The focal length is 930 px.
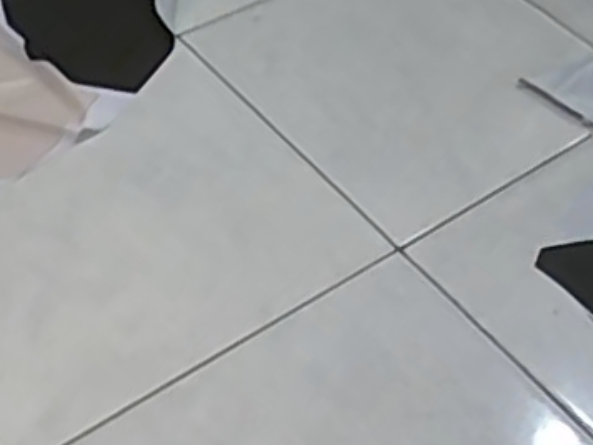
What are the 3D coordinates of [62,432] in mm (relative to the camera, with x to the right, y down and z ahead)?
(-186, 168, 745)

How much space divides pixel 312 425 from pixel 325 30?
1.639ft

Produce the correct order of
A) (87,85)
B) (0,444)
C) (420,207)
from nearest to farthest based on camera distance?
(0,444) → (420,207) → (87,85)

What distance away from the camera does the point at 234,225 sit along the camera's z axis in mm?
904

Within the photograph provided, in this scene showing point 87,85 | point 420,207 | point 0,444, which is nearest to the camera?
point 0,444

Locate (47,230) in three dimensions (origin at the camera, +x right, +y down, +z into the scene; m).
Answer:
(-0.230, 0.008, 0.876)

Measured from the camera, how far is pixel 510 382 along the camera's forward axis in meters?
0.791

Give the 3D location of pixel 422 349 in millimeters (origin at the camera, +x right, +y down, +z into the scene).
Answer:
(111, 112, 810)

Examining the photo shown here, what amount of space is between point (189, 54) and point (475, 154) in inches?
13.48

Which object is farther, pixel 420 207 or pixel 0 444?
pixel 420 207

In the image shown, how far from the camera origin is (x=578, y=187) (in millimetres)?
937

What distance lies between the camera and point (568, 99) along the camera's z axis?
3.315 feet

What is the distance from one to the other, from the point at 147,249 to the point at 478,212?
0.322 meters

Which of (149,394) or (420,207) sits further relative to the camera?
(420,207)

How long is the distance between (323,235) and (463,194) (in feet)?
0.495

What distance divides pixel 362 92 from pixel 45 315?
0.421 metres

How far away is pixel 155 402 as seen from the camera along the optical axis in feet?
2.522

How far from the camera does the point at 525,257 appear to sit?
879 mm

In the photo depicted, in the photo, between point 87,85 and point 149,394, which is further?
point 87,85

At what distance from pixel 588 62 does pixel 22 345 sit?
695 millimetres

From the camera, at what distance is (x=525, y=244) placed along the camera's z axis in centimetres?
88.8

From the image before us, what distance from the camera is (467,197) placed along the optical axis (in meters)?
0.924

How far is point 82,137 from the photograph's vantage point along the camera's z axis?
3.161 feet
